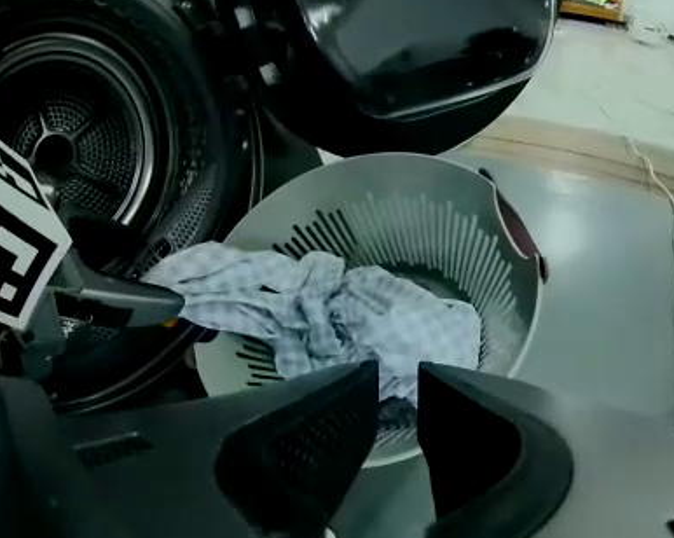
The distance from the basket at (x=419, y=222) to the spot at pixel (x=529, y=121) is 1.042 meters.
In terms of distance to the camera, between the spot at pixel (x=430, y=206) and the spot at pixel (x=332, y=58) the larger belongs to the spot at pixel (x=430, y=206).
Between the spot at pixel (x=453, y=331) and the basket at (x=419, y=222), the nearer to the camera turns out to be the spot at pixel (x=453, y=331).
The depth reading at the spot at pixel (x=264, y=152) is 0.358 meters.
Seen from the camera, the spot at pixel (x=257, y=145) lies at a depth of 0.334 meters.
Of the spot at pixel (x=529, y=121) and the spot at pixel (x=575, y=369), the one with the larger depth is the spot at pixel (x=529, y=121).
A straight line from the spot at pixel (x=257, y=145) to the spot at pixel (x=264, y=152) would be 0.024 meters long.
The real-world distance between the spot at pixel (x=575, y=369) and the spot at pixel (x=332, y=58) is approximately 0.558 meters.
